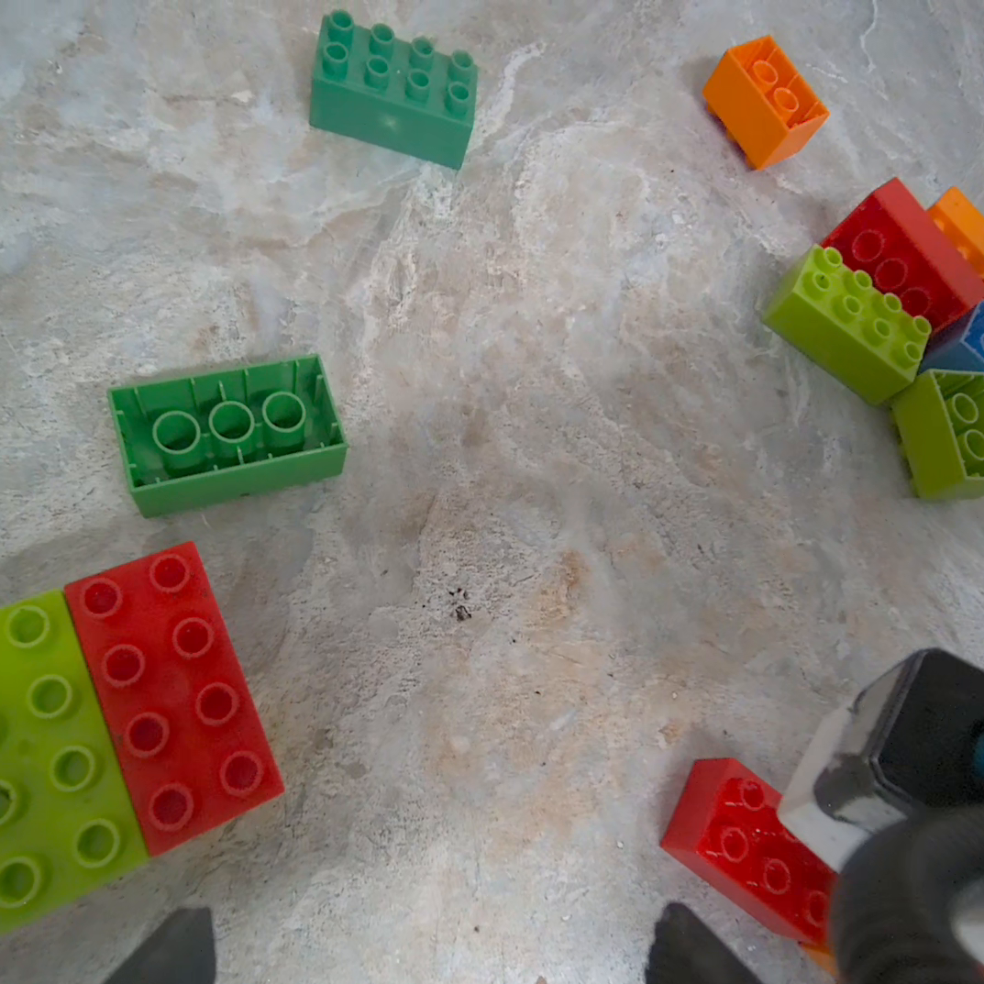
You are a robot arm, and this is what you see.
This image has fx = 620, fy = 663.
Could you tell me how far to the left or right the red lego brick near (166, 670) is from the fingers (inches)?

2.4in left to line up with the red lego brick near (166, 670).

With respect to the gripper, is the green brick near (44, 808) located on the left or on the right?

I'm going with left.

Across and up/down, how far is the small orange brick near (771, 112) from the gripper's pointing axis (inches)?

To line the gripper up with the small orange brick near (771, 112) in its own frame, it should move 6.0in right and 5.4in up.

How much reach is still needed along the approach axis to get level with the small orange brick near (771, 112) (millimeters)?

I'd say 270mm.

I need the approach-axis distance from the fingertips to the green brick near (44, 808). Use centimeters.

I'd say 3.4cm.

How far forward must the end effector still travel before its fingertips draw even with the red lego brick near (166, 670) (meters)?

0.057m forward.

